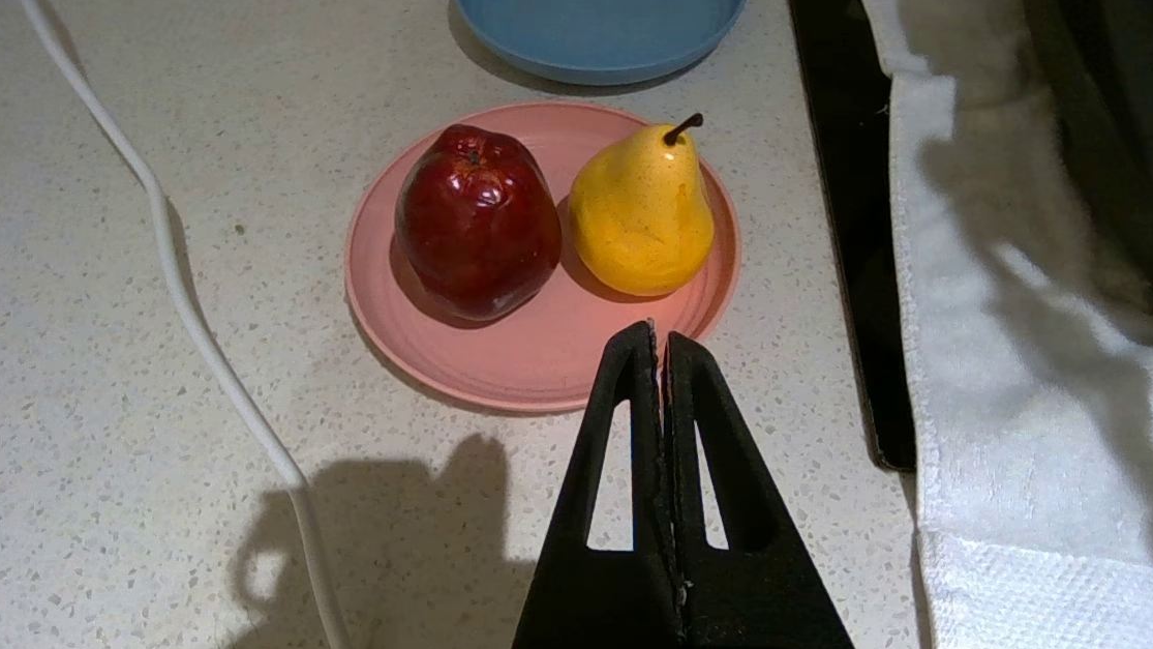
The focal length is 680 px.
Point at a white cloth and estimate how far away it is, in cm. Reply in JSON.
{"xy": [1078, 393], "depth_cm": 30.9}
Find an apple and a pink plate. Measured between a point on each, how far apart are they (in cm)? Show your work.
Apple: pixel (476, 210), depth ~ 26.6 cm
Pink plate: pixel (517, 362), depth ~ 31.4 cm
Difference in the image plane ~ 6.0 cm
Depth difference = 31.4 - 26.6 = 4.8 cm
Total distance = sqrt(difference in the image plane**2 + depth difference**2) = sqrt(6.0**2 + 4.8**2) = 7.7 cm
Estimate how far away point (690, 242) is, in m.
0.300
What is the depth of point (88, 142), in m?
0.383
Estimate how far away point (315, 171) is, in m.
0.378
